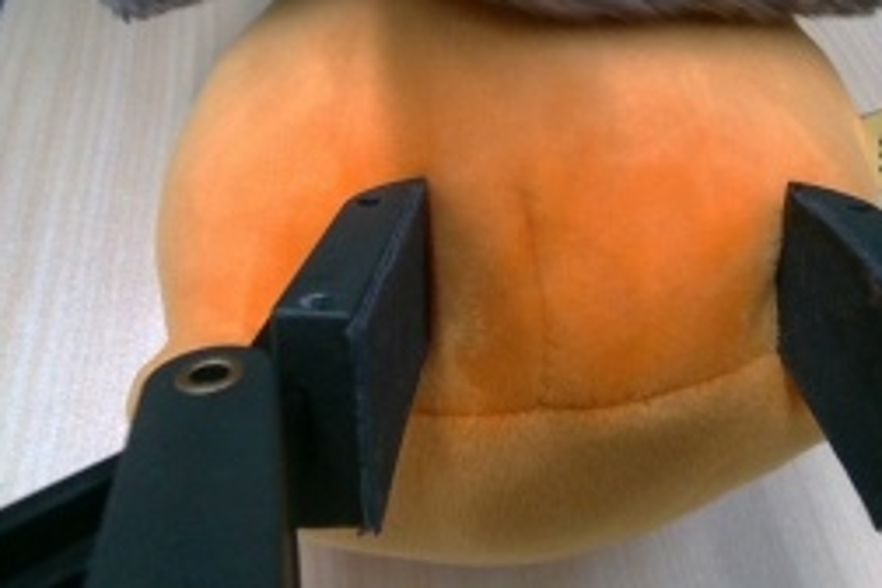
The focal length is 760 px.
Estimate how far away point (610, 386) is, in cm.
9.1
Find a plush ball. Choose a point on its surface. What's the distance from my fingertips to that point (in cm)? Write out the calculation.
Where the fingertips would meet: pixel (588, 226), depth ≈ 11.2 cm
Plush ball: pixel (558, 197), depth ≈ 9.0 cm
Ahead = object depth - fingertip depth = 9.0 - 11.2 = -2.2 cm
Right of the fingertips ≈ -0.5 cm
Down from the fingertips ≈ -0.5 cm
Distance = √(ahead² + right² + down²) = √((-2.2)² + (-0.5)² + (-0.5)²) = 2.3 cm
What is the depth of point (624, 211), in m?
0.09
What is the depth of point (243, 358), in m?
0.07
